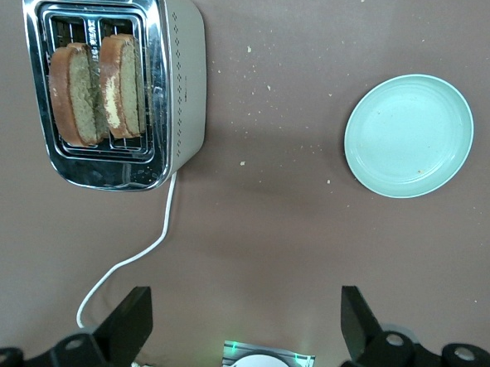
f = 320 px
The fingertips would draw even with the blue plate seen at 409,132 after a forward move of three hundred sixty-three millimetres.
The horizontal offset in the image from the tool tip to the toaster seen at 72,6 is one hundred eighty-nine millimetres left.
The bread slice seen at 72,89 lies roughly two hundred seventy-two millimetres from the fingertips.
As shown by the wrist cam, the gripper reaches the blue plate in aim by moving up.
In camera coordinates, the toaster has a depth of three hundred twenty-four millimetres.
The blue plate is positioned to the gripper's right.
